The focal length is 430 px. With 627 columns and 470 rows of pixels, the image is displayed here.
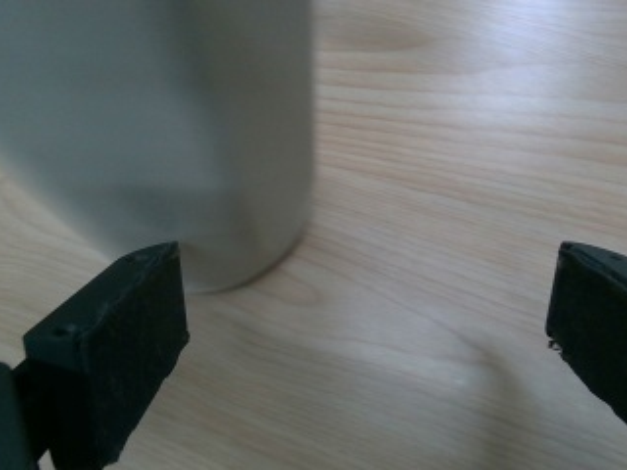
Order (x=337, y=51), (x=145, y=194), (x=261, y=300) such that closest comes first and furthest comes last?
(x=145, y=194), (x=261, y=300), (x=337, y=51)

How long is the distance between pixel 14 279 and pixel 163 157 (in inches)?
3.70

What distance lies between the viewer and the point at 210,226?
0.338 feet

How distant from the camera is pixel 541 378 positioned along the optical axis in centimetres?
11.2

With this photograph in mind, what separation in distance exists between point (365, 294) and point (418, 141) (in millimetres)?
66

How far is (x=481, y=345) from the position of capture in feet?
0.389

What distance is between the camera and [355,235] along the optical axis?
14.1cm

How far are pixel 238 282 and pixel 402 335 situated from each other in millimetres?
52

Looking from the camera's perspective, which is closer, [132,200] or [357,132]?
[132,200]

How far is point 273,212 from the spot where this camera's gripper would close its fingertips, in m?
0.027

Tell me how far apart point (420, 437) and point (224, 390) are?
0.177 feet

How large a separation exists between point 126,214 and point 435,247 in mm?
91

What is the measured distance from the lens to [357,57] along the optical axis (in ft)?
0.617

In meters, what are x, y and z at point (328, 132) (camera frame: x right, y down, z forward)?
(0.006, -0.040, 0.166)

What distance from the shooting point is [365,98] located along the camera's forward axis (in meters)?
0.174

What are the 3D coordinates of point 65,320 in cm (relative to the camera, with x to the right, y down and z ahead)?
(-3.6, 1.2, 6.3)

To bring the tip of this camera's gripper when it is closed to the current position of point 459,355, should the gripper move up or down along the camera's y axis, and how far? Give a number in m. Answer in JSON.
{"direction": "down", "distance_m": 0.027}

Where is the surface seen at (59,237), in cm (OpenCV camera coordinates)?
(-8.8, 0.1, 15.0)

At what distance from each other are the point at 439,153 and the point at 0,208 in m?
0.163

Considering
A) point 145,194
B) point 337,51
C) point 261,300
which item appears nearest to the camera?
point 145,194

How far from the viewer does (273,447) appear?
11.0 cm

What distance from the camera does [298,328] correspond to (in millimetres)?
126

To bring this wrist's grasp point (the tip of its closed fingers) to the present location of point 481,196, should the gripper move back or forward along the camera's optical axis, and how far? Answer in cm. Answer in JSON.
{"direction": "forward", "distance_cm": 3.2}

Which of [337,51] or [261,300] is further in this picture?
[337,51]

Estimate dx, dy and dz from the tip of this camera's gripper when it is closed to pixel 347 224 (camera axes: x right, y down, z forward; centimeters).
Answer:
(-0.2, -1.0, 3.1)

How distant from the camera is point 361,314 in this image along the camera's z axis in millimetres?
127
